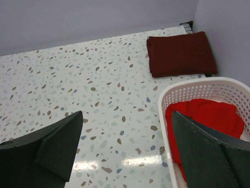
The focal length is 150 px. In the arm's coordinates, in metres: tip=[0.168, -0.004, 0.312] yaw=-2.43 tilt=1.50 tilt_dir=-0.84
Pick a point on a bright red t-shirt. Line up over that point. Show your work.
Bright red t-shirt: pixel (207, 116)
Where the gripper would land: (146, 171)
Error right in the picture: about 0.164 m
Error up in the picture: about 0.114 m
Picture right, in the arm's axes = (cos(yaw), sin(yaw)) = (cos(-2.43), sin(-2.43)) = (-0.757, -0.653)
Picture up, in the arm's axes = (-sin(yaw), cos(yaw)) = (0.653, -0.757)
Move = error right * picture right + error up * picture up = 0.164 * (-0.757, -0.653) + 0.114 * (0.653, -0.757) = (-0.050, -0.193) m
Target = tip + move = (0.168, -0.004) + (-0.050, -0.193) = (0.118, -0.197) m
Distance to move = sqrt((-0.050)^2 + (-0.193)^2) = 0.199 m
Lined up to begin with (within 0.02 m)? 0.199 >= 0.02, so no
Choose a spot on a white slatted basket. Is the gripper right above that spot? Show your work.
White slatted basket: pixel (195, 85)
Where the gripper would land: (146, 171)
Error right in the picture: about 0.153 m
Error up in the picture: about 0.201 m
Picture right, in the arm's axes = (cos(yaw), sin(yaw)) = (cos(-2.43), sin(-2.43)) = (-0.757, -0.653)
Picture up, in the arm's axes = (-sin(yaw), cos(yaw)) = (0.653, -0.757)
Move = error right * picture right + error up * picture up = 0.153 * (-0.757, -0.653) + 0.201 * (0.653, -0.757) = (0.015, -0.252) m
Target = tip + move = (0.168, -0.004) + (0.015, -0.252) = (0.183, -0.256) m
Distance to move = sqrt(0.015^2 + (-0.252)^2) = 0.252 m
Lined up (within 0.02 m)? 0.252 >= 0.02, so no
